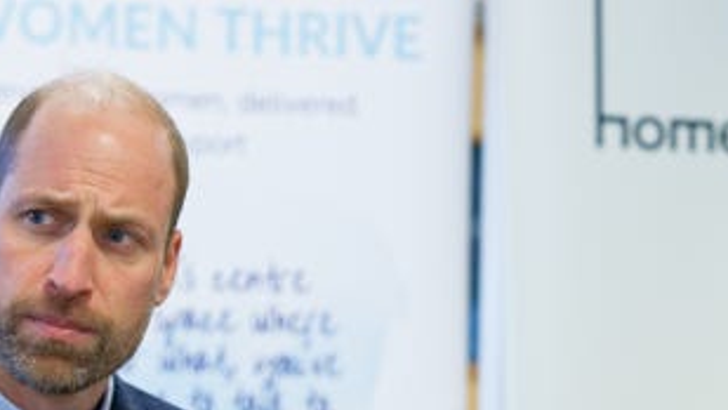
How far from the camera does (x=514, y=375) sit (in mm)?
7776

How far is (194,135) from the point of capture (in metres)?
7.45

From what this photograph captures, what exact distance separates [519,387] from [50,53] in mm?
1185

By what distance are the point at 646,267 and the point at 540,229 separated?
0.84 ft

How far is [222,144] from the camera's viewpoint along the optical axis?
7.47 m

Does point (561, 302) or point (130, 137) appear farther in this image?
point (561, 302)

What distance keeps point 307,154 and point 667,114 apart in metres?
0.85

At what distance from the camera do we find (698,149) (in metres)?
7.97

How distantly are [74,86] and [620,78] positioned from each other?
147 inches

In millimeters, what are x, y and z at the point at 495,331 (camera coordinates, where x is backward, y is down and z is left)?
(-7918, 258, -270)

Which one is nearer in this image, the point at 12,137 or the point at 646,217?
the point at 12,137

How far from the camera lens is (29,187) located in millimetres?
4119

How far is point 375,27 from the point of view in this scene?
763 cm

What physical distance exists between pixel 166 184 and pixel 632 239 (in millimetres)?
3696

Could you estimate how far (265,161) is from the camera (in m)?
7.51

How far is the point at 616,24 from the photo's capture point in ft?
26.0

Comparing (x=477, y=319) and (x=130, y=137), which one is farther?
(x=477, y=319)

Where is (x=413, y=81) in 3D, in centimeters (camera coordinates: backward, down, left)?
(-766, -24, -10)

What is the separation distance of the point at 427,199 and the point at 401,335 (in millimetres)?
275

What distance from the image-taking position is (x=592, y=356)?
25.7ft

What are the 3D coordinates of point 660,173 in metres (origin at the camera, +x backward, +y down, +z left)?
(-7.93, -0.07, -0.61)
